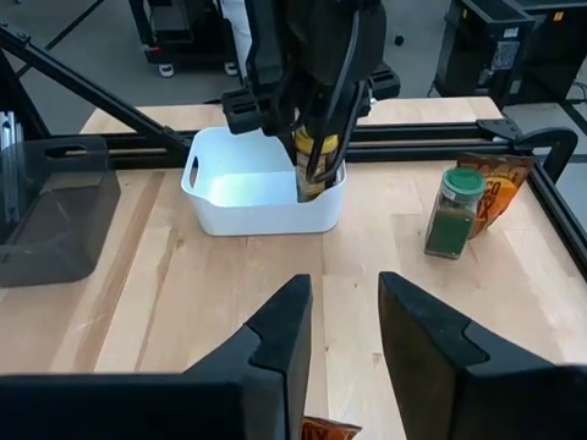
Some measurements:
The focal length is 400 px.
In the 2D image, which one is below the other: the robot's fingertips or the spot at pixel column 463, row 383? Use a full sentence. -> The spot at pixel column 463, row 383 appears below the robot's fingertips in the 2D image.
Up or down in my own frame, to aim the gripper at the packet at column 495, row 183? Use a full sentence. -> To aim directly at the packet at column 495, row 183, the end effector must shift, in its own frame, down.
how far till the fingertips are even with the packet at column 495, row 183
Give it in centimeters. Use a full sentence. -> The forward distance from the fingertips along the approach axis to the packet at column 495, row 183 is 33.4 cm.
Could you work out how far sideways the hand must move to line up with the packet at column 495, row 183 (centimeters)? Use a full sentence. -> The horizontal offset in the image from the tool tip to the packet at column 495, row 183 is 20.5 cm right.
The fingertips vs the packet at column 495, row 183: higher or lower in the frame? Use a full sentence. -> The fingertips are lower in the frame.
